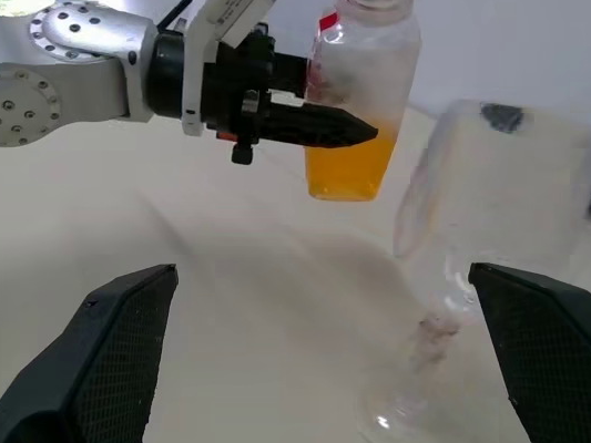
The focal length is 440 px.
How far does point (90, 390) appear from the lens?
0.060 m

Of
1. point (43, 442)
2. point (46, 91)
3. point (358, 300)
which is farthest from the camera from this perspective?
point (358, 300)

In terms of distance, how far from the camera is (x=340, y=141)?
0.874 ft

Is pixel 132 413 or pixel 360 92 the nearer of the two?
pixel 132 413

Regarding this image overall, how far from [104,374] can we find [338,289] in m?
0.295

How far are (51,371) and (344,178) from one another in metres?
0.257

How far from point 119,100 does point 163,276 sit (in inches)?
7.87

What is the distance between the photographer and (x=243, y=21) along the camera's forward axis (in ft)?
0.734

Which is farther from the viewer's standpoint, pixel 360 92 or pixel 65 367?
pixel 360 92

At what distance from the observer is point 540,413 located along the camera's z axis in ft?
0.251

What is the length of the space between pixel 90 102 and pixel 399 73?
0.587 feet

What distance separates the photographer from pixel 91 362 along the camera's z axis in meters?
0.062

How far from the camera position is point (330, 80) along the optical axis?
0.856 feet

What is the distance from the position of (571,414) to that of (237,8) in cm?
21.4

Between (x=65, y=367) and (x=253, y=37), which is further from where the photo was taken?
(x=253, y=37)

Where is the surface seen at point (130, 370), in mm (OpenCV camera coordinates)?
(-28, 25, 72)

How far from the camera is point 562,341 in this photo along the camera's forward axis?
0.071m

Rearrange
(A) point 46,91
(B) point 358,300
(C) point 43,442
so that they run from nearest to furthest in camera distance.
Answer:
(C) point 43,442, (A) point 46,91, (B) point 358,300

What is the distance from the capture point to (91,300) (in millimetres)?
74

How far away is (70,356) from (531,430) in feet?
0.263

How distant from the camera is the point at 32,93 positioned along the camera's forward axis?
0.232 metres

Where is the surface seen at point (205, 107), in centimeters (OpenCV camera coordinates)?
(-5.2, -6.6, 25.7)

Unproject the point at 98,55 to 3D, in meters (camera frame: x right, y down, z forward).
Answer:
(-0.109, -0.092, 0.242)
